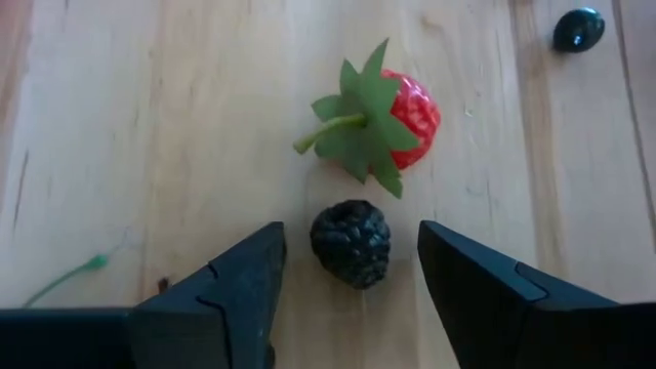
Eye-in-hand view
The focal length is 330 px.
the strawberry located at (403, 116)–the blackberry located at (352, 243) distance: 4 cm.
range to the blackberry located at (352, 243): 10 cm.
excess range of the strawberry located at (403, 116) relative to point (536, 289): 2 cm.
